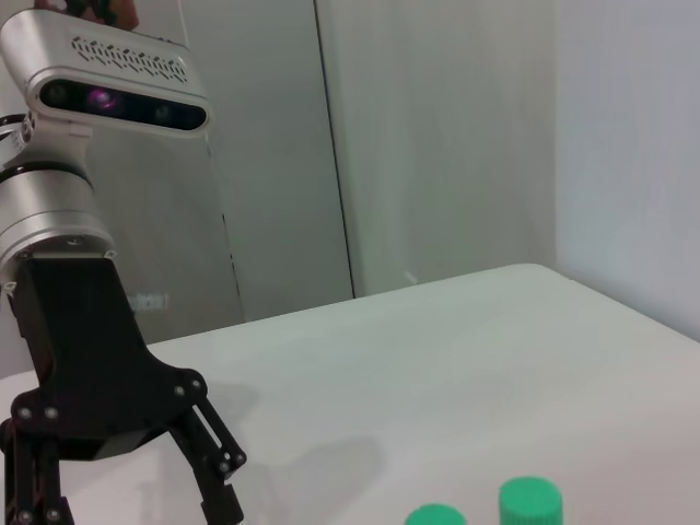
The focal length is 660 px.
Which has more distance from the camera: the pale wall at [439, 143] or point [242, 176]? Farther: point [242, 176]
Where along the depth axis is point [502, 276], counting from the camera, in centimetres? Somewhere near 76.9 centimetres.
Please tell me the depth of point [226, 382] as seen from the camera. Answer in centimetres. Estimated at 58.1 centimetres.
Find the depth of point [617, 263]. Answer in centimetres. 66.0 centimetres from the camera.
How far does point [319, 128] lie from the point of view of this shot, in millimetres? 1909 millimetres.
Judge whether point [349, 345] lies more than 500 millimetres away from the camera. yes
